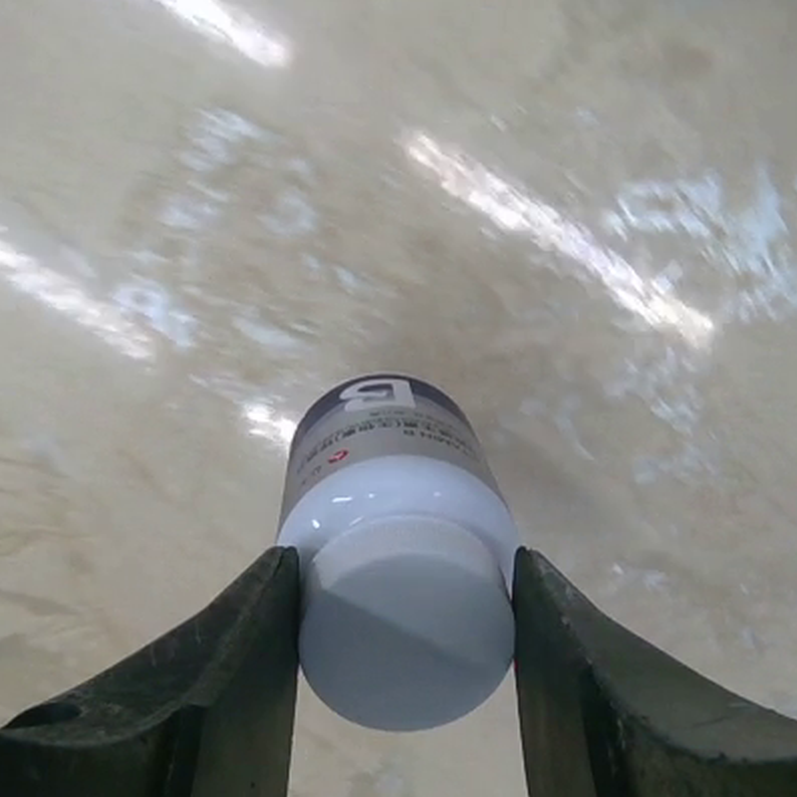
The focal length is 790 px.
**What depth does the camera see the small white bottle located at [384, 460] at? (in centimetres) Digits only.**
15.0

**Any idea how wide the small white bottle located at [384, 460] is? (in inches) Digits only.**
1.6

